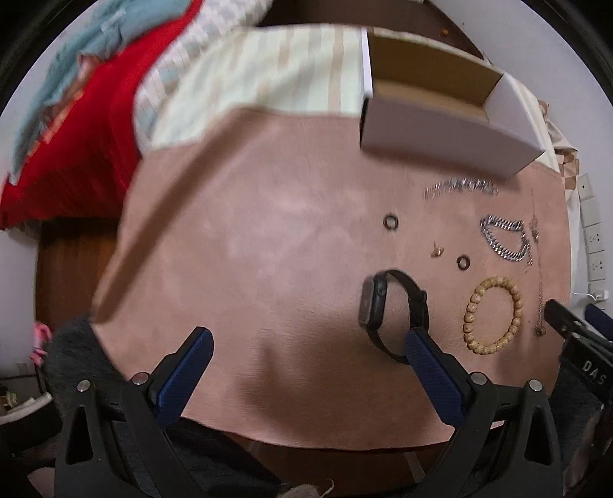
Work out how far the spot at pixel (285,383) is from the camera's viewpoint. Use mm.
approx. 174 mm
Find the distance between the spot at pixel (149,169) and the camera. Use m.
approx. 0.211 m
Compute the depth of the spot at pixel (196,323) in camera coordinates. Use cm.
approx. 18.6 cm
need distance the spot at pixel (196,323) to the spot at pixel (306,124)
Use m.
approx. 0.214 m
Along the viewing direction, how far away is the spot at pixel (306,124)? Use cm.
approx. 20.5 cm
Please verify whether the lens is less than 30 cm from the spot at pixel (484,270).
yes
